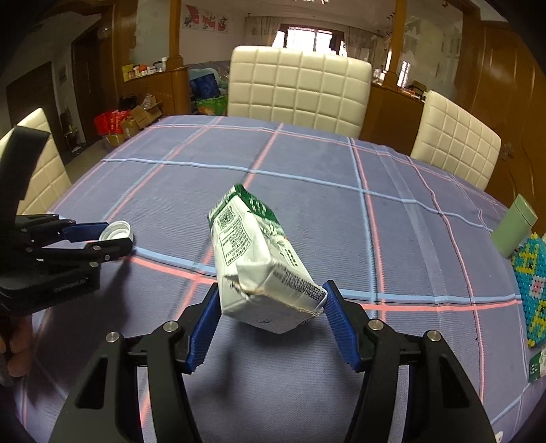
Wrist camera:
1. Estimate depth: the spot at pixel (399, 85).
It's 124.7 centimetres away.
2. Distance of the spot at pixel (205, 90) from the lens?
Estimated at 207.6 centimetres.
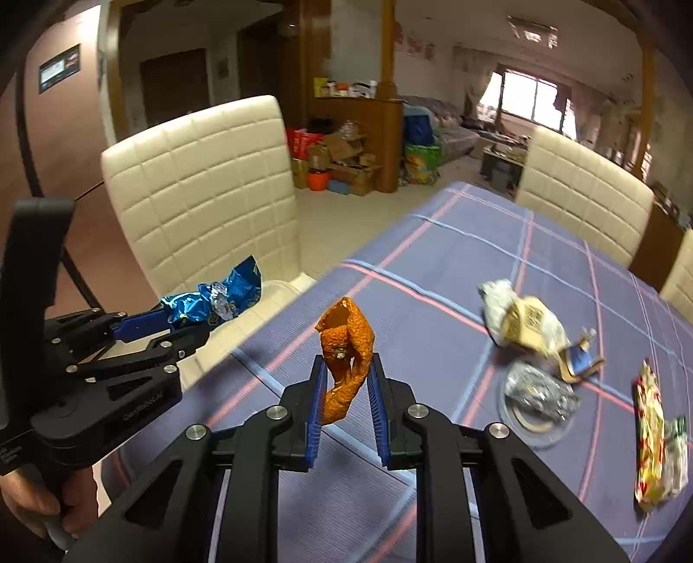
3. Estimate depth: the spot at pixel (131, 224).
It's 33.9 centimetres away.
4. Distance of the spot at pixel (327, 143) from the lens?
Estimated at 201.7 centimetres.
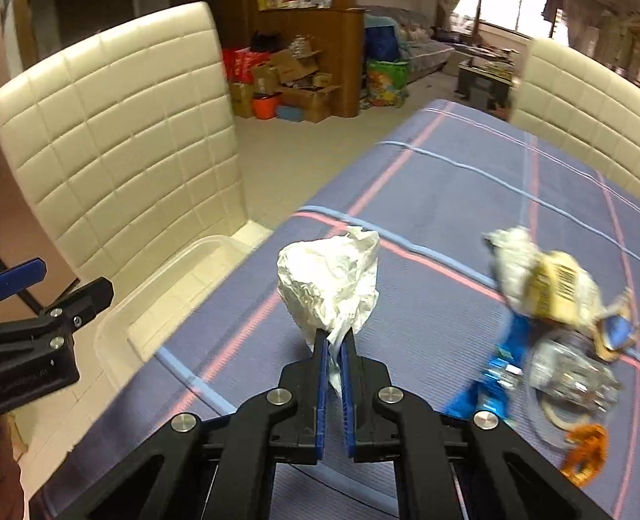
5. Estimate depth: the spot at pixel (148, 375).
It's 16.5 centimetres away.
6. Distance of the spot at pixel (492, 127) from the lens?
Estimated at 41.0 centimetres.
